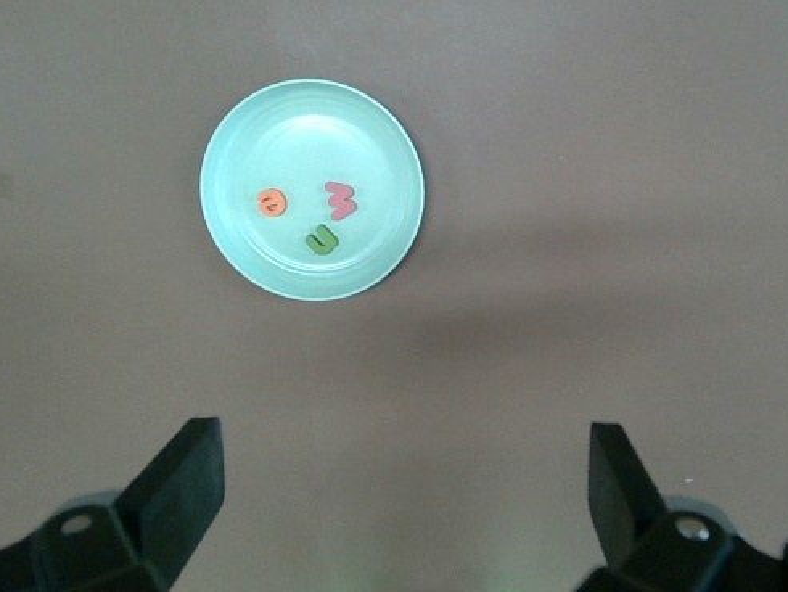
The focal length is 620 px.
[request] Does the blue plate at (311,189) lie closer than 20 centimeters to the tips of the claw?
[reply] No.
